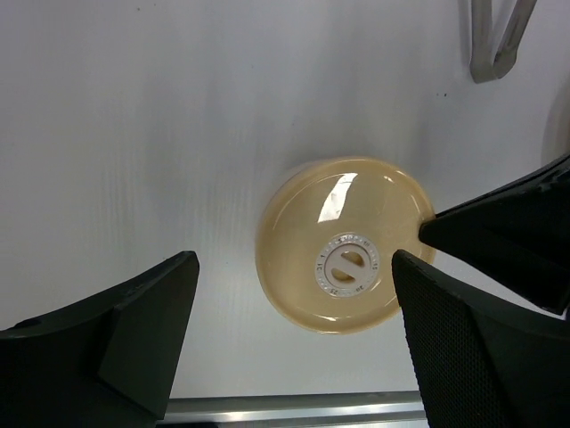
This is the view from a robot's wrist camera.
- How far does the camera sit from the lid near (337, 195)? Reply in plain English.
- Around 203 millimeters.
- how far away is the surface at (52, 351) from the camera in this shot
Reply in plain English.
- Its depth is about 63 millimeters.
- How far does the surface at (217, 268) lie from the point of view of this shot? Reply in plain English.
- That's 278 millimeters.
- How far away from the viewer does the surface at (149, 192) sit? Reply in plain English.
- Depth: 261 millimeters.
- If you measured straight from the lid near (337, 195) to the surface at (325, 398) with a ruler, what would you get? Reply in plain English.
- ~207 millimeters
